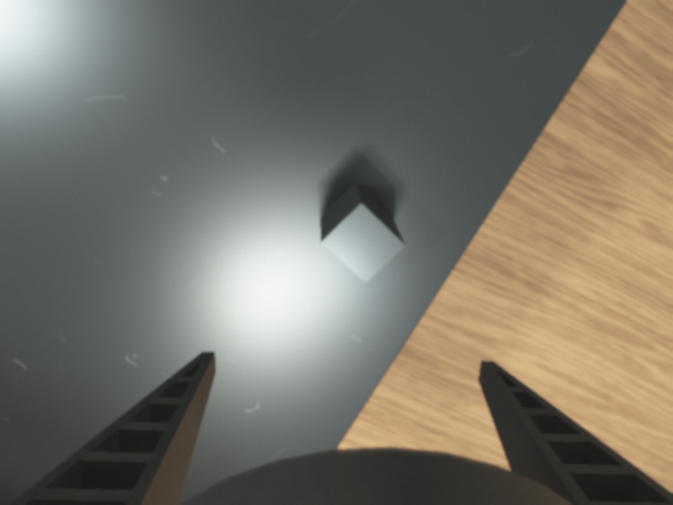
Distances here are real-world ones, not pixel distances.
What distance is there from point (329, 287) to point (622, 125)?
928 millimetres

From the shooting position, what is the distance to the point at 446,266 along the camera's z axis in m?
0.439

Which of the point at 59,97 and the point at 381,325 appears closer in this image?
the point at 59,97

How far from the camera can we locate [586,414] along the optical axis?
1.363m

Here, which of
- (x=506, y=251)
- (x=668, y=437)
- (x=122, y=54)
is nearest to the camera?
(x=122, y=54)

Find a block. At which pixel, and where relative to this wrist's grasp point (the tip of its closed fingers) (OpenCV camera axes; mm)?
(360, 233), offset (13, -47, 202)

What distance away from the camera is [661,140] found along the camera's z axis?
1119 mm

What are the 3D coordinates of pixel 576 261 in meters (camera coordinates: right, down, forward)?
(0.531, 0.019, 1.210)

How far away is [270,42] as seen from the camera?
0.374 metres

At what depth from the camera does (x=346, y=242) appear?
0.369 meters

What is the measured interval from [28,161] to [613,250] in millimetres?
1162

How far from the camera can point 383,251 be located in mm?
373

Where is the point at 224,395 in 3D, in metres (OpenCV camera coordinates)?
(-0.098, 0.124, 0.475)

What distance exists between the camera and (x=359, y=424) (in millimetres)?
1345

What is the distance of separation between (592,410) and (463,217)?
1157 mm

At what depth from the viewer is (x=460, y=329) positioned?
1.260m

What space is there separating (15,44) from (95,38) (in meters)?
0.054

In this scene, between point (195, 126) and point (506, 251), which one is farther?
point (506, 251)
